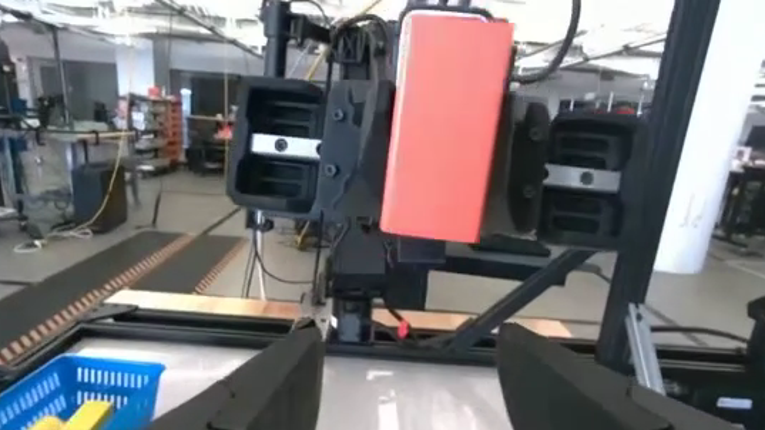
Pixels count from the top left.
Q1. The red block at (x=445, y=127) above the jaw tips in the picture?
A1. Yes.

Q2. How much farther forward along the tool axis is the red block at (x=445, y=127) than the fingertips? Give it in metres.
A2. Along the gripper's pointing direction, the red block at (x=445, y=127) lies ahead of the fingertips by 0.049 metres.

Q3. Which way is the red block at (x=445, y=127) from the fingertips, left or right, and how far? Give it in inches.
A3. I need to move sideways to line up with the red block at (x=445, y=127), and the move is 0.5 inches to the right.

